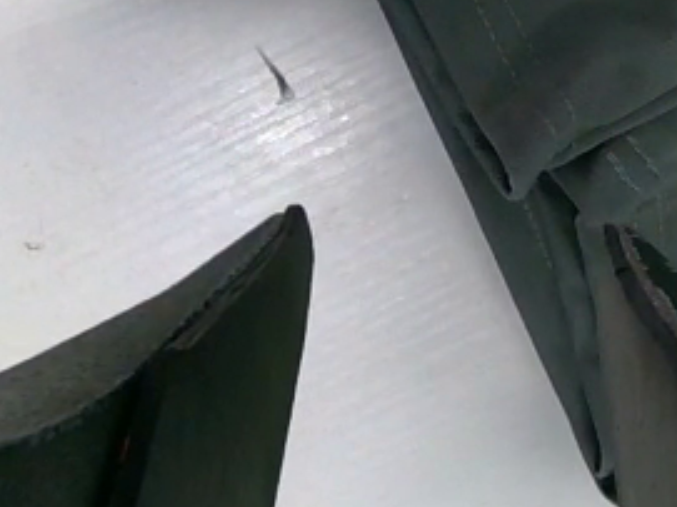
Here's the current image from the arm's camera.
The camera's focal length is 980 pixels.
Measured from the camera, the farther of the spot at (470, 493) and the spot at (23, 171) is the spot at (470, 493).
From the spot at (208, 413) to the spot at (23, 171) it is 5.7 in.
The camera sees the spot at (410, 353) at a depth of 10.4 in.
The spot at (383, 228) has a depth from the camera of 9.6 in.
